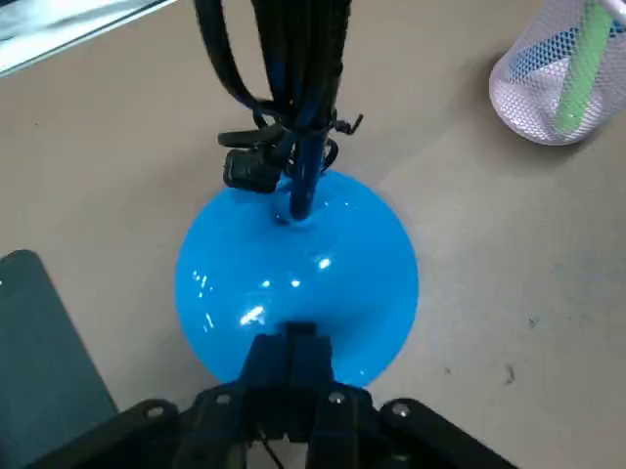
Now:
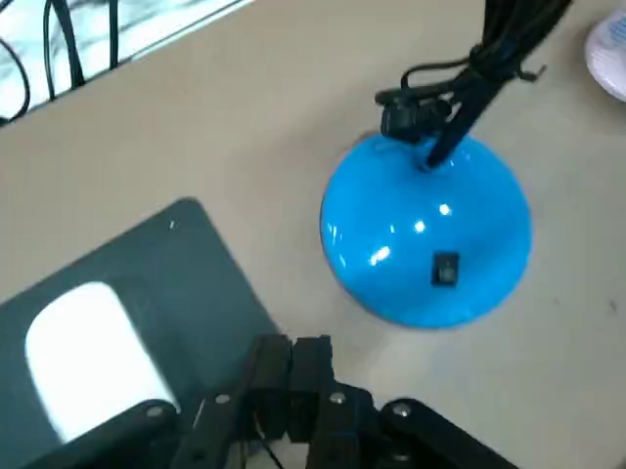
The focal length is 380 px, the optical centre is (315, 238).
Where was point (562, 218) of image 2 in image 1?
[459, 270]
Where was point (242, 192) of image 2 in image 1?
[90, 244]
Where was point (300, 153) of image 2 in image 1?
[163, 198]
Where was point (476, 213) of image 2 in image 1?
[357, 268]
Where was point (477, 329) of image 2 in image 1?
hidden
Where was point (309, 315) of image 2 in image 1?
[157, 391]
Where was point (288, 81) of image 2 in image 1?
[156, 115]
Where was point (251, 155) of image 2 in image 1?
[106, 201]
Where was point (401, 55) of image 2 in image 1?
hidden
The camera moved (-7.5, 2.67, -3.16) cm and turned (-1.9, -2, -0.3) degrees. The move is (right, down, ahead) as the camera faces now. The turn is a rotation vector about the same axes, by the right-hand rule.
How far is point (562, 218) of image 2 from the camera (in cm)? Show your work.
Match in image 1: (459, 270)
Lens distortion: small
Corrected for the turn = (459, 270) rotated by (1.9, 2, 0.3) degrees = (474, 258)
Disparity in x = 474 - 562 = -88 px
Pixels from centre = 474 - 315 = 159 px
Depth = (focal length * move right - pixels from centre * move ahead) / disparity = (380 * (-7.5) - 159 * (-3.16)) / (-88) = (-2850 - (-502.44)) / (-88) = -2347.56 / (-88) = 26.7 cm
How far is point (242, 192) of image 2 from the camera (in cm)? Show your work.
Match in image 1: (90, 244)
Lens distortion: small
Corrected for the turn = (90, 244) rotated by (1.9, 2, 0.3) degrees = (108, 230)
Disparity in x = 108 - 242 = -134 px
Pixels from centre = 108 - 315 = -207 px
Depth = (focal length * move right - pixels from centre * move ahead) / disparity = (380 * (-7.5) - (-207) * (-3.16)) / (-134) = (-2850 - 654.12) / (-134) = -3504.12 / (-134) = 26.2 cm
